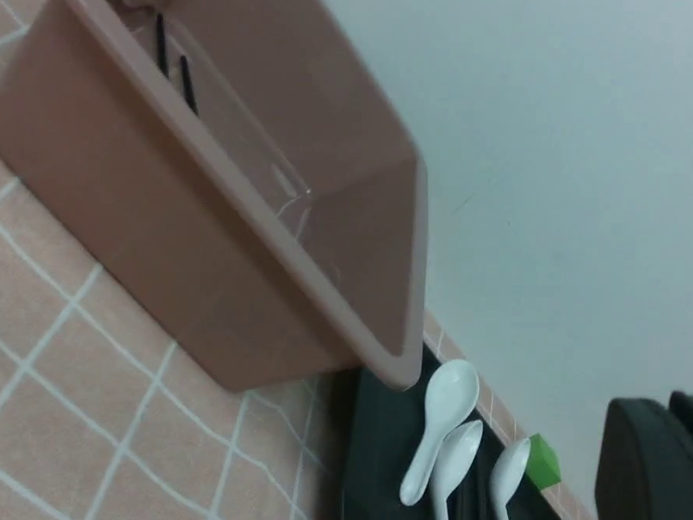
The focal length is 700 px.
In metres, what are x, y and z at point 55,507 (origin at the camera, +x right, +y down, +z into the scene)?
(-0.097, 0.083, 0.240)

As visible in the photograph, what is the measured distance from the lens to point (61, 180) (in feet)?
0.935

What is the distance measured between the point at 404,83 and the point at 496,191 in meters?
0.117

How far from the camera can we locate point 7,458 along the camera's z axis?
23.4cm

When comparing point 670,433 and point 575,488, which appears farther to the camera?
point 575,488

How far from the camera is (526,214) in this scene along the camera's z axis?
22.86 inches

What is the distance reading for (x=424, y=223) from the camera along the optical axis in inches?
17.05

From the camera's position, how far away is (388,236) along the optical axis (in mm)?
425

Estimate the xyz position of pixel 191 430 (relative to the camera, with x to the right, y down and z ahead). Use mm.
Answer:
(-67, 75, 310)

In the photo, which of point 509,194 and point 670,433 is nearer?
point 670,433

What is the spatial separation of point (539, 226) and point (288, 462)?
0.324 m

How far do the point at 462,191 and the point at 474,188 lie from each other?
10 mm

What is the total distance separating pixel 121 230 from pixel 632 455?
23.6 cm

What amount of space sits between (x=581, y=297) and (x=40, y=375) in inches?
18.92

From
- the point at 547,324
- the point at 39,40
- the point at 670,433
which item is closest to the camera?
the point at 670,433

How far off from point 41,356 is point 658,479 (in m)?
0.230

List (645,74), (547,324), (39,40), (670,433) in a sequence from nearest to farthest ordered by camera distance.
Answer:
(670,433)
(39,40)
(645,74)
(547,324)

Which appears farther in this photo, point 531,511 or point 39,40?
point 531,511

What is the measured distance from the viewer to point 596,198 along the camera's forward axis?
1.857 feet

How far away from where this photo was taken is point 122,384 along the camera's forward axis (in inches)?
11.39

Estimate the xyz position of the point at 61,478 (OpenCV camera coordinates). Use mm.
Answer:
(-97, 75, 247)

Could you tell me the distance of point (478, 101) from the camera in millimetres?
536

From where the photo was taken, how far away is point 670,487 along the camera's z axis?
0.089 m
